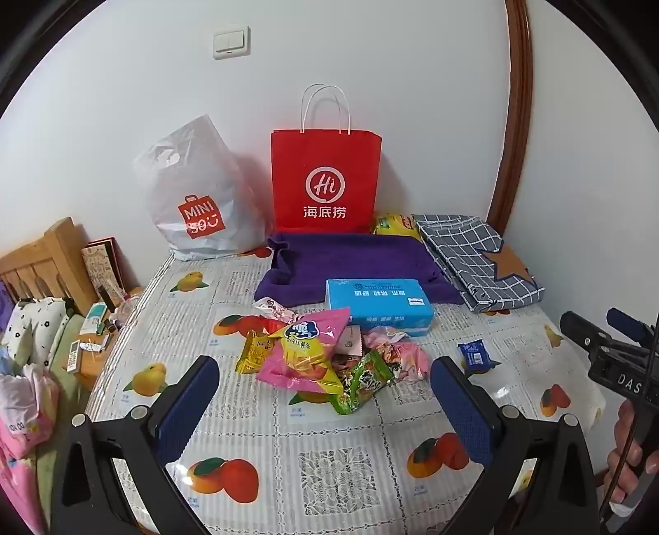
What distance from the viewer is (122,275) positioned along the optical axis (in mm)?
691

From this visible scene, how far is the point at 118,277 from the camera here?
641mm

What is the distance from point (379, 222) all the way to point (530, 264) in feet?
1.59

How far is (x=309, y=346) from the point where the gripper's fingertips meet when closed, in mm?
133

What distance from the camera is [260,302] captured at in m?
0.41

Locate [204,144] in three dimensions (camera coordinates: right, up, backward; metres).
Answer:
(-0.223, 0.261, -0.373)

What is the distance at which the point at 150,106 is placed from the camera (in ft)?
1.31

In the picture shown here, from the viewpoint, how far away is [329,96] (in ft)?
1.54

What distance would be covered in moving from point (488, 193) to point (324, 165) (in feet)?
1.83

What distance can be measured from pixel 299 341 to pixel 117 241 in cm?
77.4

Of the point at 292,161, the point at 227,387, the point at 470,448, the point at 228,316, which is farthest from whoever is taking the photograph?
the point at 292,161

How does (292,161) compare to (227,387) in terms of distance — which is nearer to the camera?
(227,387)

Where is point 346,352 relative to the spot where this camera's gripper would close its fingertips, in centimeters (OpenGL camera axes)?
(2.6, -4.8, -17.4)

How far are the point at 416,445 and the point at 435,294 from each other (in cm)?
27.8

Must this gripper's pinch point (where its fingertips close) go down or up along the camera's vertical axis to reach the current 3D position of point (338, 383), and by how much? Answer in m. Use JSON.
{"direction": "down", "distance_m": 0.074}

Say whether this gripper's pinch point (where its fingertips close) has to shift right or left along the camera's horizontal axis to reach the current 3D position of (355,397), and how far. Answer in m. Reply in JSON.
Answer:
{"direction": "right", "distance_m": 0.034}

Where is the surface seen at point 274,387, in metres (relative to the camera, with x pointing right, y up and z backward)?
(-0.065, -0.129, -0.299)

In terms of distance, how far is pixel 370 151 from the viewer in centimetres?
46.2

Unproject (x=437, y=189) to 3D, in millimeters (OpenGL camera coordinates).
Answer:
(323, 278, -644)

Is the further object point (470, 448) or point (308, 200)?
point (308, 200)

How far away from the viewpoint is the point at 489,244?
0.57 meters

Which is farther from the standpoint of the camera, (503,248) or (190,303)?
(503,248)

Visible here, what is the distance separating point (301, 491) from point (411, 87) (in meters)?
0.79

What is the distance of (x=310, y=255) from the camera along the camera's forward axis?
1.818 feet

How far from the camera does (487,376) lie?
303mm

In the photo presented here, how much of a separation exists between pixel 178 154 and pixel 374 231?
469mm

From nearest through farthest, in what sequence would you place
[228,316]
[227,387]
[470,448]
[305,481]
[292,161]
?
[470,448], [305,481], [227,387], [228,316], [292,161]
